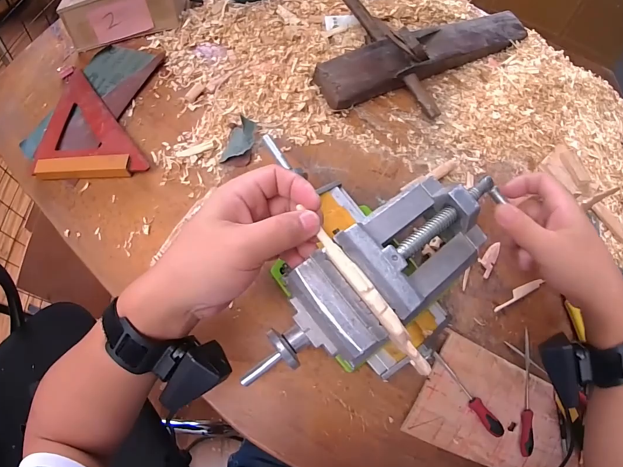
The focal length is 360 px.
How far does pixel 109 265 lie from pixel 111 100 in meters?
0.24

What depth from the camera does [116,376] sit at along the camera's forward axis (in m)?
0.24

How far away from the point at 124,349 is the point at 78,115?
379 millimetres

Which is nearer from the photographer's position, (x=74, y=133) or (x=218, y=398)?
(x=218, y=398)

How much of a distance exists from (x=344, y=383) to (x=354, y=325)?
13.5 centimetres

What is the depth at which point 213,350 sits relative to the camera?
25.1 cm

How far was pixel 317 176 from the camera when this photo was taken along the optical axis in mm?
406

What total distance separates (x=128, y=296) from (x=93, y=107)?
34.3cm

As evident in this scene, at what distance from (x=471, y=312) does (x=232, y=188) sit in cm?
28.3

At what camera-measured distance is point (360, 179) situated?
1.343ft

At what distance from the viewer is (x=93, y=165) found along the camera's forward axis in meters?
0.39

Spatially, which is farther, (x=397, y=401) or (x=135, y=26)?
(x=135, y=26)

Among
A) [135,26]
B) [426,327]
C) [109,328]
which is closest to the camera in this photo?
[109,328]

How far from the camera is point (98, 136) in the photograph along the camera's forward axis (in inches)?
16.04

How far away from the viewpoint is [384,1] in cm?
48.0

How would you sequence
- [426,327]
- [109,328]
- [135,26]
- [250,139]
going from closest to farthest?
[109,328] < [426,327] < [250,139] < [135,26]

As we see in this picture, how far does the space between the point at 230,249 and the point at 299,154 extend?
23.1cm

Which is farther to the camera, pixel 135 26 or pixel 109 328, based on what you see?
pixel 135 26

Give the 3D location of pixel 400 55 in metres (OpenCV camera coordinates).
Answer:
(0.113, -0.234, 0.420)

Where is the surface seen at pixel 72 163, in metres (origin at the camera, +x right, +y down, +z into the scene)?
(-0.319, -0.085, 0.392)

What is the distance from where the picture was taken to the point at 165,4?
0.43m

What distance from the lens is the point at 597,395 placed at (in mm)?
212

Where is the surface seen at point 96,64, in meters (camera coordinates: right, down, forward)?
(-0.355, -0.259, 0.454)
